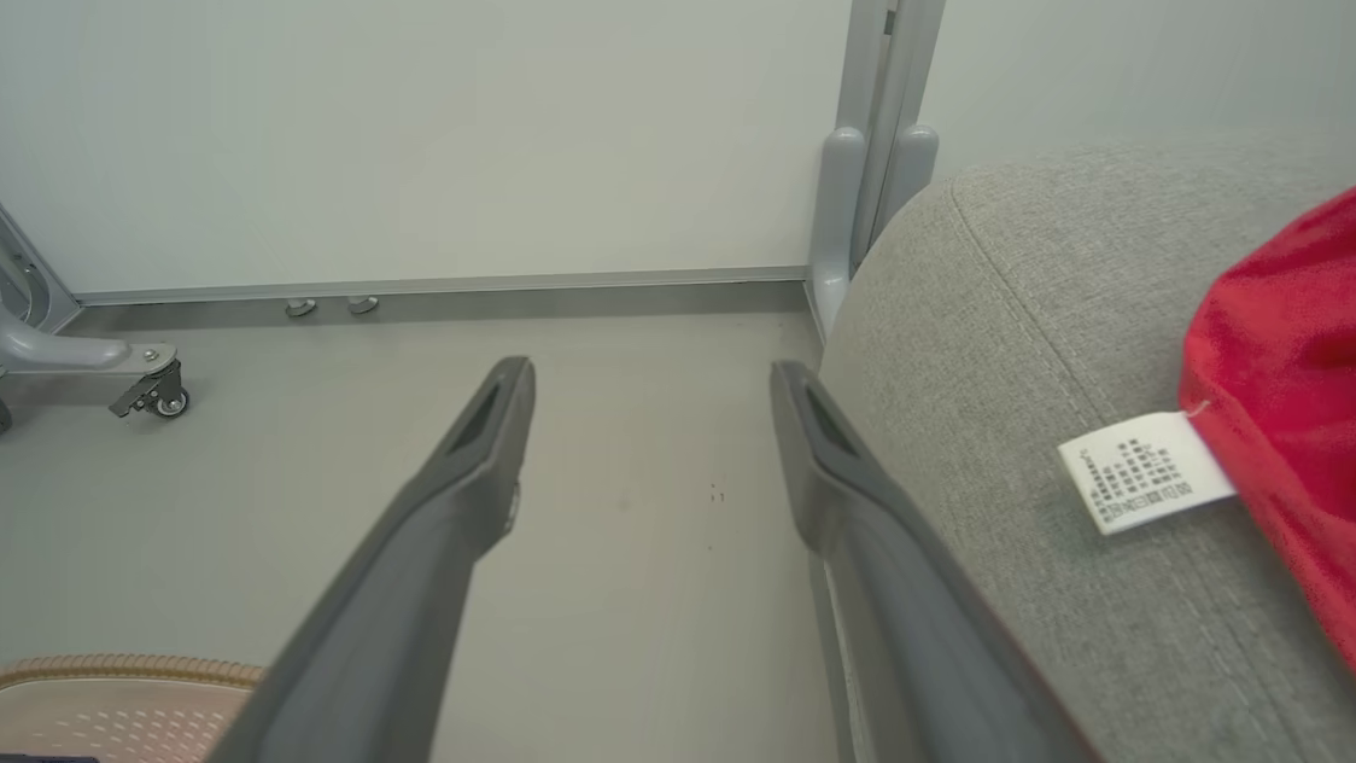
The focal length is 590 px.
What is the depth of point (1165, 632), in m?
0.13
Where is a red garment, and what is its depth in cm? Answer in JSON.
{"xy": [1292, 348], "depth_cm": 13.4}
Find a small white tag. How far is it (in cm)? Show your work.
Location: (1143, 465)
Endpoints: (1130, 420), (1162, 515)
Size in the image = √((1162 − 1130)² + (515 − 420)²) = 100 px
Actual size ≈ 2.3 cm
Distance from the camera = focal length × actual size ÷ size in the image = 590 × 2.3 ÷ 100 = 13.6 cm
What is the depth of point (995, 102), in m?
0.51
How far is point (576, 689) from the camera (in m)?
0.40
